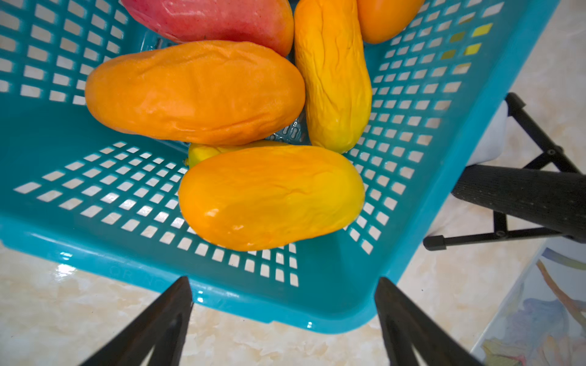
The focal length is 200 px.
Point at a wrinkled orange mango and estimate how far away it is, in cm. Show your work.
Location: (261, 197)
Opposite edges: (181, 211), (361, 180)
Size in pixels = √((361 - 181)² + (211 - 180)²) = 183 px
True size ≈ 10.1 cm
Depth = focal length · true size / size in pixels = 200 · 10.1 / 183 = 11.0 cm
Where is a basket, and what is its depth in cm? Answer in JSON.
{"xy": [90, 212], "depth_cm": 11.1}
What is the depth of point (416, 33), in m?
0.157
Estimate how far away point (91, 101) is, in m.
0.122
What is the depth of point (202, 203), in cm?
10.4
